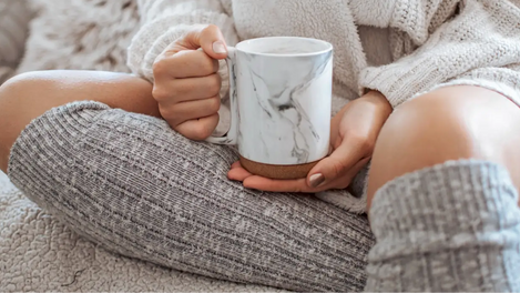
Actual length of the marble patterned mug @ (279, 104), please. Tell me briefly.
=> Around 12.0 centimetres long.
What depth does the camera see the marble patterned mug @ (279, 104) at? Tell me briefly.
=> It's roughly 63.7 centimetres from the lens.
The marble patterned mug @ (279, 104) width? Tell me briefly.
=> My estimate is 8.4 centimetres.
